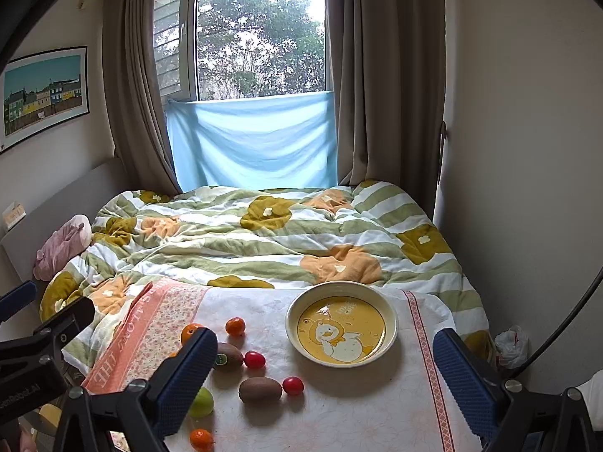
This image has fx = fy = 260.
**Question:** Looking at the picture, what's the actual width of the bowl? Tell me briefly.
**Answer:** The true width of the bowl is 19.6cm.

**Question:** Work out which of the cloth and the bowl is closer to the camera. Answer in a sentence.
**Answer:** Looking at the cloth and the bowl, what sits nearer the lens is the cloth.

